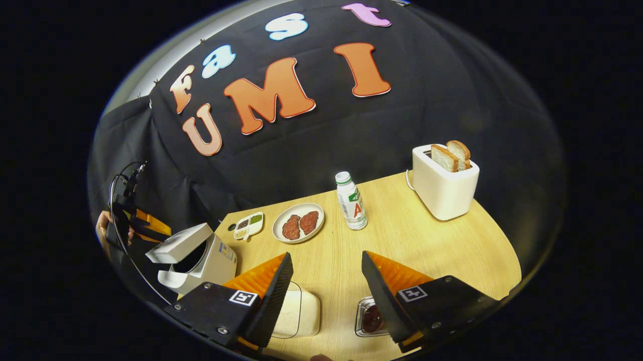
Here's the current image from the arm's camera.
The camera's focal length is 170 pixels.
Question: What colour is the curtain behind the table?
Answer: The curtain is black.

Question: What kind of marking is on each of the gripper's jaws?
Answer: Each jaw has a square black and white marker on it.

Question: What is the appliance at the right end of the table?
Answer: A toaster

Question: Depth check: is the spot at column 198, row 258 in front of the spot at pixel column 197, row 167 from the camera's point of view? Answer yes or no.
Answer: Yes.

